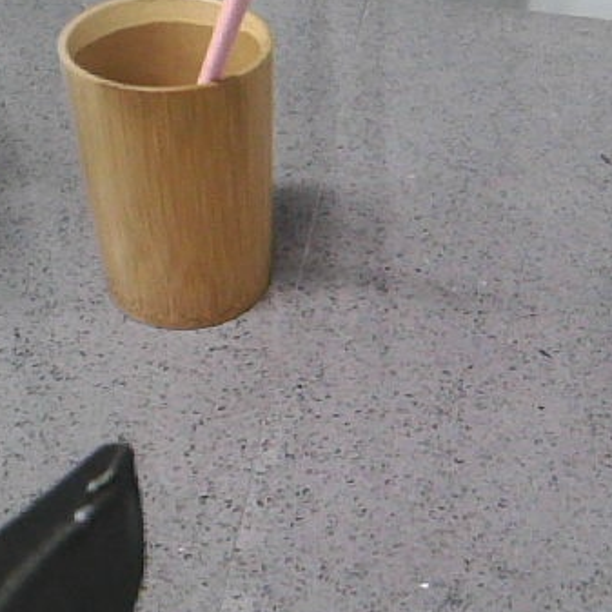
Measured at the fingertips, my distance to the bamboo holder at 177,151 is 25 centimeters.
